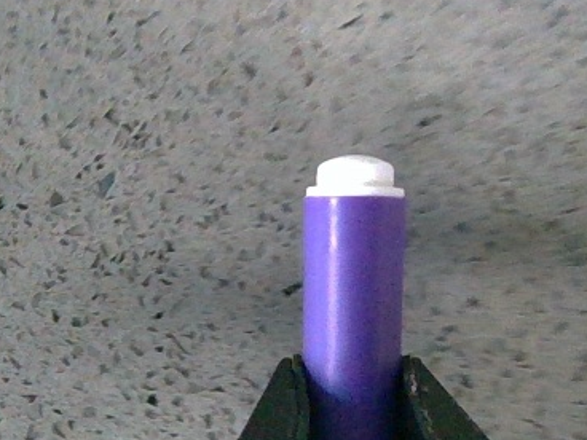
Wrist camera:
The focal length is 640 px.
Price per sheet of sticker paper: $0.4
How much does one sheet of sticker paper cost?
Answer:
One sheet of sticker paper costs $0.4.
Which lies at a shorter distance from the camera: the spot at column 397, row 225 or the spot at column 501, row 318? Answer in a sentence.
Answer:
From the camera's viewpoint, the closer of the spot at column 397, row 225 and the spot at column 501, row 318 is the spot at column 397, row 225.
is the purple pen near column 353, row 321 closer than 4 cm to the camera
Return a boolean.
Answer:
false
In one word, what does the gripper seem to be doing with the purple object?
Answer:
Holding
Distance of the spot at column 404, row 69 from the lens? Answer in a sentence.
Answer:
The spot at column 404, row 69 sits 12.4 cm from the camera.
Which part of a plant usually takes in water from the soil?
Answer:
The roots
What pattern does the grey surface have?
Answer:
Dark speckles
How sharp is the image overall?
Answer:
Somewhat soft and grainy
